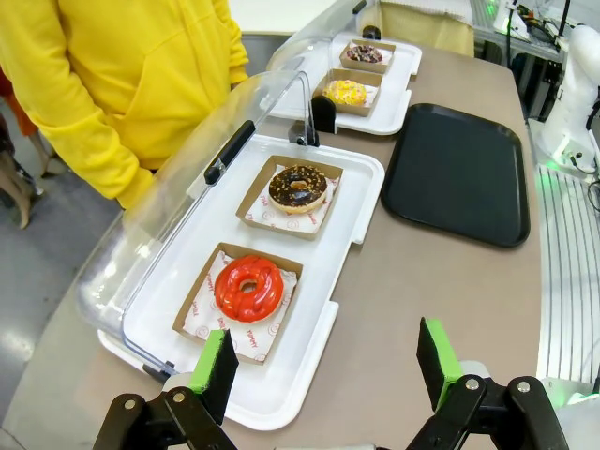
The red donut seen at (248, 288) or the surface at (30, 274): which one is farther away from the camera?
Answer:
The surface at (30, 274).
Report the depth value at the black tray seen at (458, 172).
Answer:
Approximately 57.0 cm.
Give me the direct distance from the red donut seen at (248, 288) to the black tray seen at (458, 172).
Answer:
Approximately 42.2 cm.
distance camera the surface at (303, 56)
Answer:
Approximately 60.9 cm.
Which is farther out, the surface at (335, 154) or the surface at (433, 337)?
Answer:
The surface at (335, 154).
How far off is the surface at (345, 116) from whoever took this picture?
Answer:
Approximately 66.7 cm.
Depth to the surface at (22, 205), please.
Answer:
Approximately 182.3 cm.
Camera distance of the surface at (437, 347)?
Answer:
Approximately 11.2 cm.
